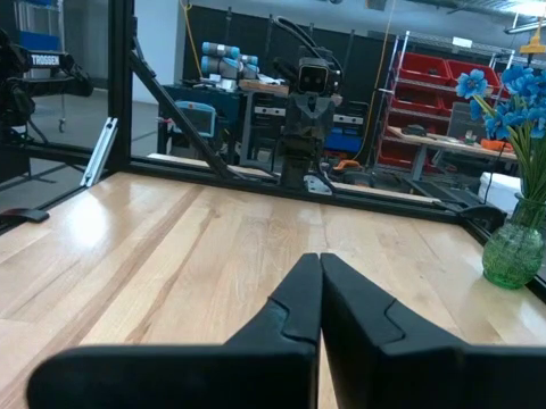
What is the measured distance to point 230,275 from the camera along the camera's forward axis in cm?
44.8

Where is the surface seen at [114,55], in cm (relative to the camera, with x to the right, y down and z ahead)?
(-29.3, -27.7, 68.5)

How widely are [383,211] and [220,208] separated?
341 mm

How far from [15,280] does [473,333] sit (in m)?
0.497

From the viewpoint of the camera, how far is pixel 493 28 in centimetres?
440.3

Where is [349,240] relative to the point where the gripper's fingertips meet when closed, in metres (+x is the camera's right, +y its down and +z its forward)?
(0.112, 0.040, 0.492)

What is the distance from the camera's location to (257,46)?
15.010ft

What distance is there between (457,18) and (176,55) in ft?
11.568

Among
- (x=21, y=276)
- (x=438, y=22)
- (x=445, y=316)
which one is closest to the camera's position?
(x=21, y=276)

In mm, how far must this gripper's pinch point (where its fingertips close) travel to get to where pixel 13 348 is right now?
309

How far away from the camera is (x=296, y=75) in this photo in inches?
24.62

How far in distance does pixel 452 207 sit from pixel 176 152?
2.481 metres

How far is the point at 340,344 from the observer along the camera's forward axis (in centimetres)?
7.9

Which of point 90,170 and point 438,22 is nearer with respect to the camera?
point 90,170

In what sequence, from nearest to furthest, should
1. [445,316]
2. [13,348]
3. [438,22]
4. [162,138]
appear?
1. [13,348]
2. [445,316]
3. [162,138]
4. [438,22]

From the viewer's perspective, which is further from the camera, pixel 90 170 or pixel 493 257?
pixel 90 170

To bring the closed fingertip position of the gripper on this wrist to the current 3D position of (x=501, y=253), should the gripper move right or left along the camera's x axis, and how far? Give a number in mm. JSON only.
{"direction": "right", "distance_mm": 316}

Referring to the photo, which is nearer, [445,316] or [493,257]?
[445,316]

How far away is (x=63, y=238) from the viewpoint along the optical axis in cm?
47.7

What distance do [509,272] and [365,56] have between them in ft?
14.031

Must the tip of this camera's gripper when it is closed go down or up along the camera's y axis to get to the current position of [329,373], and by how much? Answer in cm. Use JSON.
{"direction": "down", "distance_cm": 13.0}

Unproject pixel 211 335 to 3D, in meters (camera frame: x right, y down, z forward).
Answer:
(-0.058, 0.123, 0.345)

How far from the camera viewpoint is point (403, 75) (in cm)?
401.6

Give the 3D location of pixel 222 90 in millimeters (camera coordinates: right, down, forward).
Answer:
(-376, -851, 2744)

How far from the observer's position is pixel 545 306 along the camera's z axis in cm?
48.4

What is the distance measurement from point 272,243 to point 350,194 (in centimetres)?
31.4

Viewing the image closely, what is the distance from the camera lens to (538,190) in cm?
48.1
